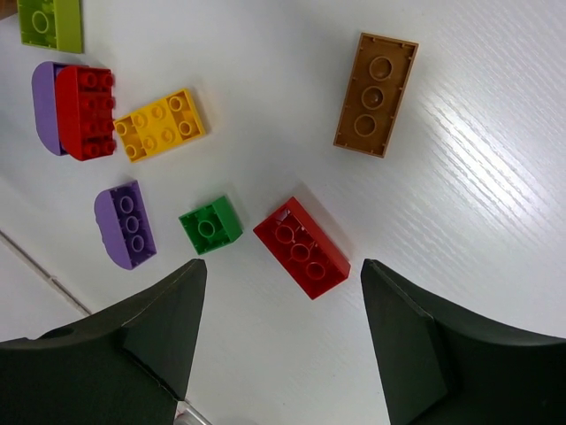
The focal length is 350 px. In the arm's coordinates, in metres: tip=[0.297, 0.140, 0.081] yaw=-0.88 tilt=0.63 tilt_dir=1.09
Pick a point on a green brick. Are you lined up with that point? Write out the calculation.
Green brick: at (210, 226)
Where the gripper would land if lowered vertically: (323, 209)
Gap right in the picture ≈ -0.080 m
Gap up in the picture ≈ -0.015 m
Picture right, in the arm's axes = (cos(yaw), sin(yaw)) = (cos(-0.88), sin(-0.88)) = (0.637, -0.771)
Picture up, in the arm's axes = (-sin(yaw), cos(yaw)) = (0.771, 0.637)
Move = gap right × picture right + gap up × picture up = -0.080 × (0.637, -0.771) + (-0.015) × (0.771, 0.637) = (-0.063, 0.052) m
New position = tip + move = (0.297, 0.140) + (-0.063, 0.052) = (0.234, 0.192) m
Length of the move = √((-0.063)² + 0.052²) = 0.082 m
Lined up (within 0.02 m)? 0.082 ≥ 0.02, so no
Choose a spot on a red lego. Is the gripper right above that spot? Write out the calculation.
Red lego: at (289, 232)
Where the gripper would land if lowered vertically: (323, 209)
Gap right in the picture ≈ -0.020 m
Gap up in the picture ≈ -0.013 m
Picture right, in the arm's axes = (cos(yaw), sin(yaw)) = (cos(-0.88), sin(-0.88)) = (0.637, -0.771)
Picture up, in the arm's axes = (-sin(yaw), cos(yaw)) = (0.771, 0.637)
Move = gap right × picture right + gap up × picture up = -0.020 × (0.637, -0.771) + (-0.013) × (0.771, 0.637) = (-0.023, 0.007) m
New position = tip + move = (0.297, 0.140) + (-0.023, 0.007) = (0.274, 0.147) m
Length of the move = √((-0.023)² + 0.007²) = 0.024 m
Lined up (within 0.02 m)? 0.024 ≥ 0.02, so no
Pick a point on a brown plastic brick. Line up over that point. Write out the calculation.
Brown plastic brick: at (384, 61)
Where the gripper would land if lowered vertically: (323, 209)
Gap right in the picture ≈ 0.035 m
Gap up in the picture ≈ 0.091 m
Picture right, in the arm's axes = (cos(yaw), sin(yaw)) = (cos(-0.88), sin(-0.88)) = (0.637, -0.771)
Picture up, in the arm's axes = (-sin(yaw), cos(yaw)) = (0.771, 0.637)
Move = gap right × picture right + gap up × picture up = 0.035 × (0.637, -0.771) + 0.091 × (0.771, 0.637) = (0.092, 0.031) m
New position = tip + move = (0.297, 0.140) + (0.092, 0.031) = (0.389, 0.171) m
Length of the move = √(0.092² + 0.031²) = 0.097 m
Lined up already (within 0.02 m)? 0.097 ≥ 0.02, so no
